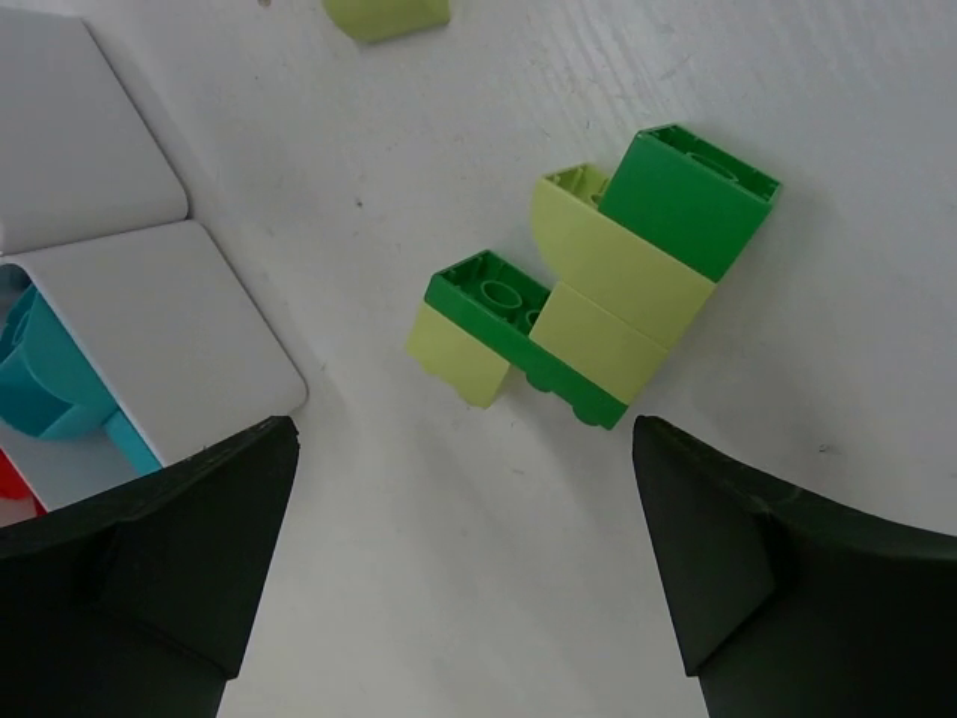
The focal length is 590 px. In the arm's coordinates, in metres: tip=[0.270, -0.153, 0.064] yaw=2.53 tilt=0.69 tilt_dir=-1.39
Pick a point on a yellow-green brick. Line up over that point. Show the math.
Yellow-green brick: pixel (450, 355)
Spot straight below the gripper: (499, 397)
Offset right in the image ≈ -0.015 m
Offset up in the image ≈ 0.010 m
Image right, in the arm's axes = (cos(yaw), sin(yaw)) = (cos(2.53), sin(2.53)) = (-0.819, 0.574)
Image up, in the arm's axes = (-sin(yaw), cos(yaw)) = (-0.574, -0.819)
Move = offset right * image right + offset up * image up = -0.015 * (-0.819, 0.574) + 0.010 * (-0.574, -0.819) = (0.007, -0.017) m
New position = tip + move = (0.270, -0.153) + (0.007, -0.017) = (0.277, -0.170) m
Length of the move = sqrt(0.007^2 + (-0.017)^2) = 0.018 m
Lined up already (within 0.02 m)? 0.018 < 0.02, so yes
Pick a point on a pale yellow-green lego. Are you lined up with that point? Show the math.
Pale yellow-green lego: pixel (622, 272)
Spot straight below the gripper: (499, 397)
Offset right in the image ≈ 0.032 m
Offset up in the image ≈ 0.041 m
Image right, in the arm's axes = (cos(yaw), sin(yaw)) = (cos(2.53), sin(2.53)) = (-0.819, 0.574)
Image up, in the arm's axes = (-sin(yaw), cos(yaw)) = (-0.574, -0.819)
Move = offset right * image right + offset up * image up = 0.032 * (-0.819, 0.574) + 0.041 * (-0.574, -0.819) = (-0.050, -0.015) m
New position = tip + move = (0.270, -0.153) + (-0.050, -0.015) = (0.220, -0.168) m
Length of the move = sqrt((-0.050)^2 + (-0.015)^2) = 0.052 m
Lined up (within 0.02 m)? 0.052 >= 0.02, so no
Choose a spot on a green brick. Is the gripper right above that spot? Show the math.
Green brick: pixel (690, 198)
Spot straight below the gripper: (499, 397)
Offset right in the image ≈ 0.045 m
Offset up in the image ≈ 0.058 m
Image right, in the arm's axes = (cos(yaw), sin(yaw)) = (cos(2.53), sin(2.53)) = (-0.819, 0.574)
Image up, in the arm's axes = (-sin(yaw), cos(yaw)) = (-0.574, -0.819)
Move = offset right * image right + offset up * image up = 0.045 * (-0.819, 0.574) + 0.058 * (-0.574, -0.819) = (-0.070, -0.022) m
New position = tip + move = (0.270, -0.153) + (-0.070, -0.022) = (0.200, -0.175) m
Length of the move = sqrt((-0.070)^2 + (-0.022)^2) = 0.073 m
Lined up (within 0.02 m)? 0.073 >= 0.02, so no
